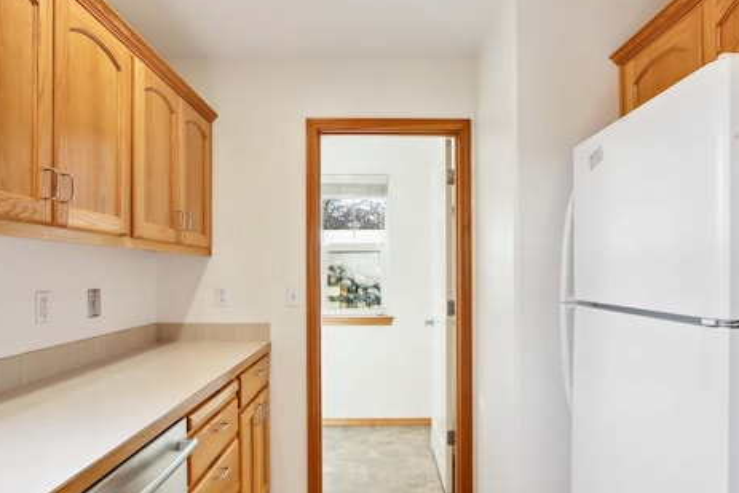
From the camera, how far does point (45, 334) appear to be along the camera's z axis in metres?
1.79

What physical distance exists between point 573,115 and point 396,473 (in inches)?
92.5

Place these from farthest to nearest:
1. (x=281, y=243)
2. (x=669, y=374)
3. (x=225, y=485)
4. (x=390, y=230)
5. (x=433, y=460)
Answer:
(x=390, y=230) → (x=433, y=460) → (x=281, y=243) → (x=225, y=485) → (x=669, y=374)

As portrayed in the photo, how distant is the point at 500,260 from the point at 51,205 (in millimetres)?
1614

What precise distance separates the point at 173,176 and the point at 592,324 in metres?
1.75

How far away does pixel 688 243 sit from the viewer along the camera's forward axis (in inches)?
46.1

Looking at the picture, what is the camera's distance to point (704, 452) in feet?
3.59

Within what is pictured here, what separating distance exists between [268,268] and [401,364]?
76.9 inches

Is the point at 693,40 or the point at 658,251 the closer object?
the point at 658,251

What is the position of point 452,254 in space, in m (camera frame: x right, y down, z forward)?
(0.47, 0.05, 2.87)

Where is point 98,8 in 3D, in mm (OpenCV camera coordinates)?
(-834, -729, 1626)

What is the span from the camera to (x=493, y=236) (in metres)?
2.29

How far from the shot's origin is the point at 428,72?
2.79m

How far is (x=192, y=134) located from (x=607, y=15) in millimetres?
1847

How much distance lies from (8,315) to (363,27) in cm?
186

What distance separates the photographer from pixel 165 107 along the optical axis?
7.03ft

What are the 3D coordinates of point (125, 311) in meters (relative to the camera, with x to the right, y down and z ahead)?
(-1.14, 0.31, 2.39)

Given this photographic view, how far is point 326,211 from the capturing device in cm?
447

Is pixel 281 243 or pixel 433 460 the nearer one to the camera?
pixel 281 243

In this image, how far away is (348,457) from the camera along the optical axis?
3.47 meters

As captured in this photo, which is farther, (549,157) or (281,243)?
(281,243)

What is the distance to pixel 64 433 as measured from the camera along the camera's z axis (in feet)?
3.80

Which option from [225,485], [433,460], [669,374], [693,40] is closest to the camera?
[669,374]
